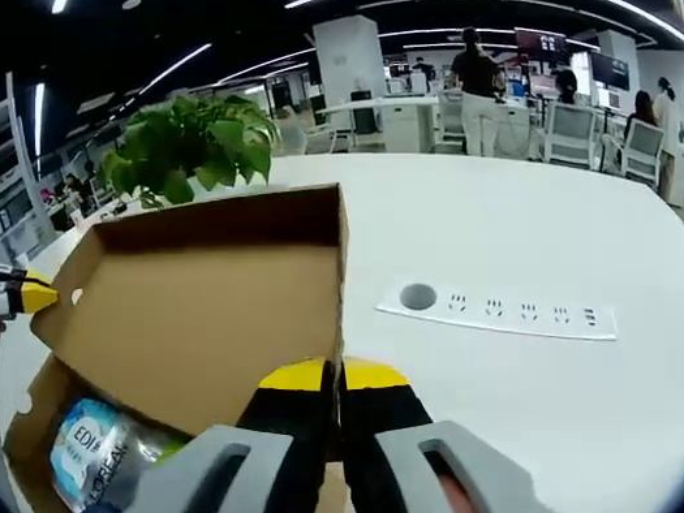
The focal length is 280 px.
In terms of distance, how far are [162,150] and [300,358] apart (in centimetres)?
41.0

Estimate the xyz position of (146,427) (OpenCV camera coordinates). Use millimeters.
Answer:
(-140, 130, 133)

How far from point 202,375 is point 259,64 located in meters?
5.976

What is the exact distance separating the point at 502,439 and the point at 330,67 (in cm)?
582.2

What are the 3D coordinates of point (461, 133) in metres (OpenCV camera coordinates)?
(1.176, -1.172, 2.291)

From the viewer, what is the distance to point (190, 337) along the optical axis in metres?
0.152

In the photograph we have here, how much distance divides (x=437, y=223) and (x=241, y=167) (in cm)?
36.6

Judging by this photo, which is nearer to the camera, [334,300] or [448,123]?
[334,300]

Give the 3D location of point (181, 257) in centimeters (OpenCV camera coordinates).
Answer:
(-13.1, 0.2, 19.9)

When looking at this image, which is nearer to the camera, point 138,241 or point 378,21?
point 138,241

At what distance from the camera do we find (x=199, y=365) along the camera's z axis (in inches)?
5.47

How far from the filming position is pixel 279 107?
4.869 meters

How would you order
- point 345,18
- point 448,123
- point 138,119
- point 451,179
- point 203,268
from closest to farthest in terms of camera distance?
point 203,268
point 138,119
point 451,179
point 448,123
point 345,18

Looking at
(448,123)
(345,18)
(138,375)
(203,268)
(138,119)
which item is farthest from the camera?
(345,18)

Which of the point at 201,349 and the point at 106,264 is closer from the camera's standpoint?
the point at 201,349

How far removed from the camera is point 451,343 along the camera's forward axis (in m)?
0.237

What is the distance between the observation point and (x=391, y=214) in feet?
1.520

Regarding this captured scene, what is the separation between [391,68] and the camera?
4644mm

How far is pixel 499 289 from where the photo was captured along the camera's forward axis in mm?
279

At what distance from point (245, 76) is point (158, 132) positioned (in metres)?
5.580

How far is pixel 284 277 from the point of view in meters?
0.170

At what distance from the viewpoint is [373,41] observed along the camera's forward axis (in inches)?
166.68

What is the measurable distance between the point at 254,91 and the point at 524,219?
5752 mm
